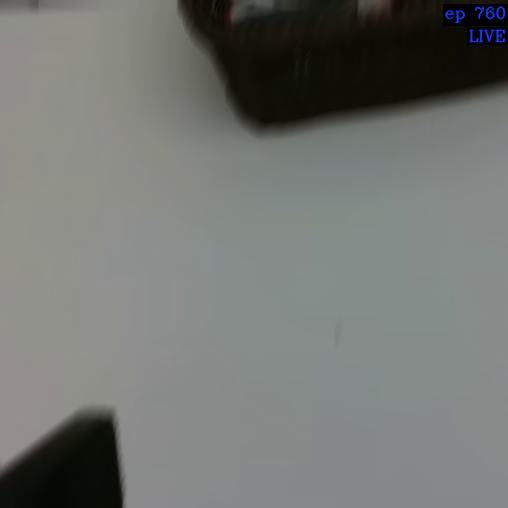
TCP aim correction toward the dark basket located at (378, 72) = right by 43 mm, up by 16 mm
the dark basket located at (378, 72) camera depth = 484 mm
